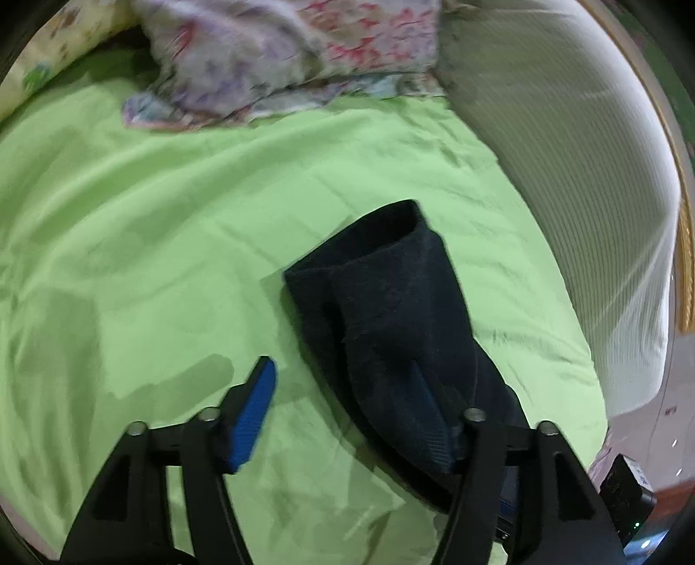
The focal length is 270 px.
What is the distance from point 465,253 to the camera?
0.995ft

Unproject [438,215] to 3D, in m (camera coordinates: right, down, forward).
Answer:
(0.113, -0.089, 0.295)

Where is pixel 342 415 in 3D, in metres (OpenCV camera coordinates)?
(-0.001, 0.088, 0.174)

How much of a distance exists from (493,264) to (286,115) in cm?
30.8

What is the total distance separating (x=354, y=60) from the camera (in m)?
0.210

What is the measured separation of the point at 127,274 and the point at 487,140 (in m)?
0.542

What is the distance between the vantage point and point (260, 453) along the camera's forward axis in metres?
0.143

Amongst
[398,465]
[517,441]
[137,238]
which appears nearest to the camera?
[517,441]

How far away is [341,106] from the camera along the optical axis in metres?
0.258

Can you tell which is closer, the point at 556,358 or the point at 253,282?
the point at 253,282

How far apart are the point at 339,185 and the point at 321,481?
0.788 feet

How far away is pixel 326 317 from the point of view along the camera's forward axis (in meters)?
0.161

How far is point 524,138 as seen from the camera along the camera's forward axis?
33.1 cm

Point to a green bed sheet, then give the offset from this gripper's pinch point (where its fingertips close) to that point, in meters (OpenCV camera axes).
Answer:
(152, 217), offset (-0.119, -0.081, 0.002)

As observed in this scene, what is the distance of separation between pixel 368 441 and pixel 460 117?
0.513 metres

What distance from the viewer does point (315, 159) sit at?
8.44 inches

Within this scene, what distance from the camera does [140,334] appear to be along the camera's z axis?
0.404 feet

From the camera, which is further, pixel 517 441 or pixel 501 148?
pixel 501 148
